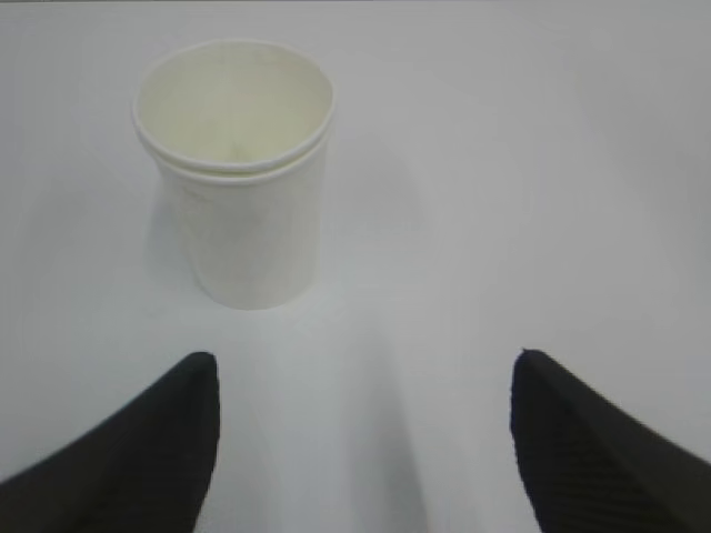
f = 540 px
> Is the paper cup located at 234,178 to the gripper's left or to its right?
left
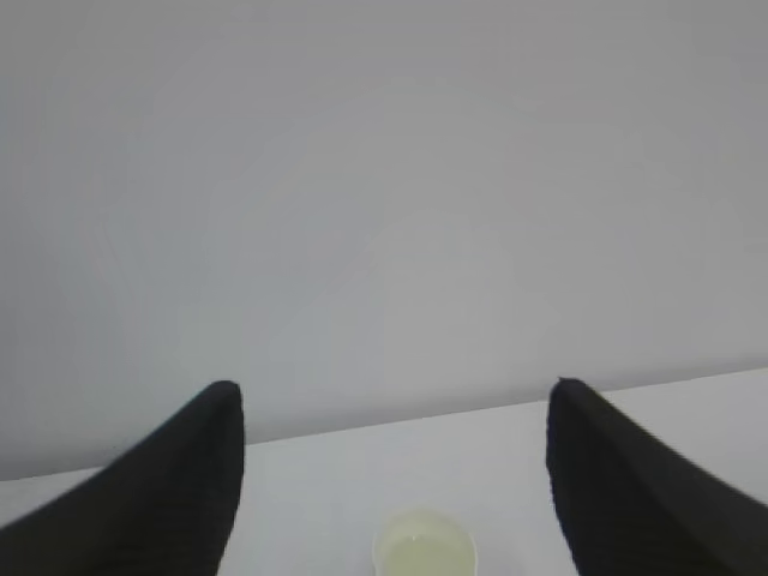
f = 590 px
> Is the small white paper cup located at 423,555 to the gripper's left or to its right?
right
